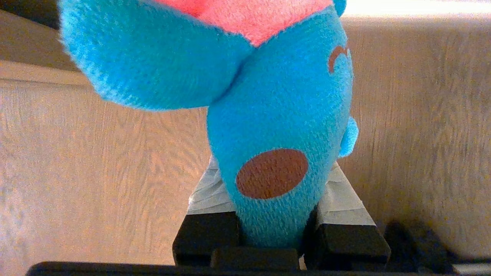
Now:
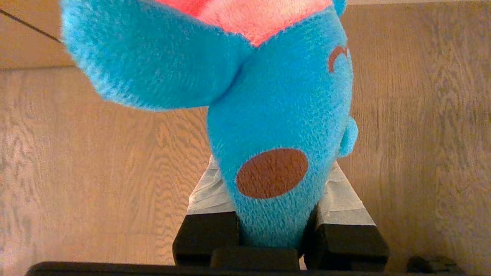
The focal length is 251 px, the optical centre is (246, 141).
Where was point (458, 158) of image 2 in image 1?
[444, 189]
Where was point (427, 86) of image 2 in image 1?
[424, 119]
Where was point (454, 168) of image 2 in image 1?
[439, 198]
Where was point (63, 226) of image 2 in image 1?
[59, 248]
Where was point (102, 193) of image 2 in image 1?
[96, 218]
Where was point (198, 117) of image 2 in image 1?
[191, 146]
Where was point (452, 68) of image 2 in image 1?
[452, 101]
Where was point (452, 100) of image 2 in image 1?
[447, 134]
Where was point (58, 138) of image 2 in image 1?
[43, 163]
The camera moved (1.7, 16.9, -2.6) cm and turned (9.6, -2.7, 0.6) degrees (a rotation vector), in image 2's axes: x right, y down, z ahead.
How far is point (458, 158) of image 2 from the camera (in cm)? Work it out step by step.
Same point in image 1: (444, 189)
Lens distortion: small
With the camera's turn undone = (444, 189) rotated by (-9.6, 2.7, -0.6) degrees = (475, 235)
Disparity in y = 235 − 158 = 77 px
Pixels from centre = 235 − 141 = 94 px
Depth = (focal length × move down − pixels from centre × move ahead) ÷ disparity = (251 × 16.9 − 94 × (-2.6)) ÷ 77 = (4241.9 − (-244.4)) ÷ 77 = 4486.3 ÷ 77 = 58.3 cm
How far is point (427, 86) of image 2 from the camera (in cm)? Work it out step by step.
Same point in image 1: (424, 119)
Lens distortion: small
With the camera's turn undone = (424, 119) rotated by (-9.6, 2.7, -0.6) degrees = (442, 159)
Disparity in y = 159 − 86 = 73 px
Pixels from centre = 159 − 141 = 18 px
Depth = (focal length × move down − pixels from centre × move ahead) ÷ disparity = (251 × 16.9 − 18 × (-2.6)) ÷ 73 = (4241.9 − (-46.8)) ÷ 73 = 4288.7 ÷ 73 = 58.7 cm
